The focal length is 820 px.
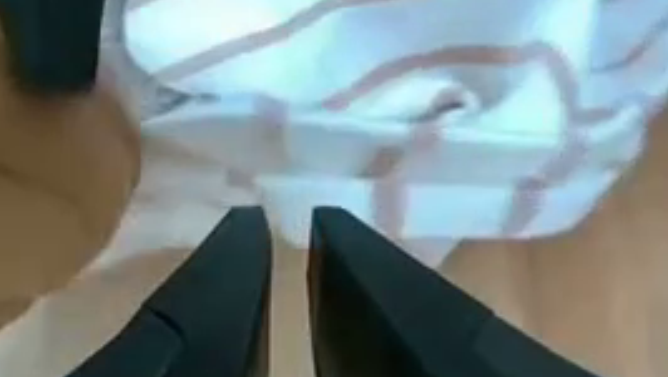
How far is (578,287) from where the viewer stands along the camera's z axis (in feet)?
0.822

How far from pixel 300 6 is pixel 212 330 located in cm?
24.5

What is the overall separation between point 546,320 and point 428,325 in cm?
18.2

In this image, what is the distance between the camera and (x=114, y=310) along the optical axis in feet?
1.001

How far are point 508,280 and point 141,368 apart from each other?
0.208 meters

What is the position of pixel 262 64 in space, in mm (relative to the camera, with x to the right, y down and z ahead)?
(-27, -47, 306)

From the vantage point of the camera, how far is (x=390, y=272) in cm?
8.6

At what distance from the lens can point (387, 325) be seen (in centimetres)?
7.4

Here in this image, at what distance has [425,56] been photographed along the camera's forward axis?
29.0 centimetres

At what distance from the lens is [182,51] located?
325mm

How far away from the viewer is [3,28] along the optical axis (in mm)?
110

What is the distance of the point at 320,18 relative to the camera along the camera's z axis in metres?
0.298

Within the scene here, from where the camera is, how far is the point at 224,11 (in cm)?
31.7

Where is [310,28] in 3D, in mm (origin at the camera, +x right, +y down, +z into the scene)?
(-9, -59, 299)

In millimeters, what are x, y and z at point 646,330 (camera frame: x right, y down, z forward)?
(80, 36, 236)
